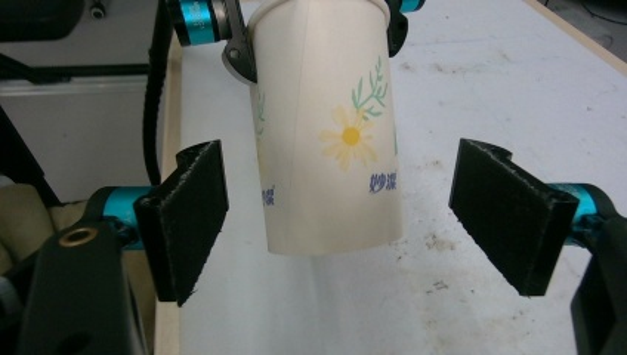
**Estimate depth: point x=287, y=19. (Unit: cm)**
9.5 centimeters

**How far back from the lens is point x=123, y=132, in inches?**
44.5 inches

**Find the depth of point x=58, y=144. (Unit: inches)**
42.7 inches

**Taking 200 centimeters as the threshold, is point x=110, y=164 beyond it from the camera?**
nope

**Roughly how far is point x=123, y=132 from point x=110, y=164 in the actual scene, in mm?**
147 millimeters

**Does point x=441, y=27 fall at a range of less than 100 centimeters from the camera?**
yep

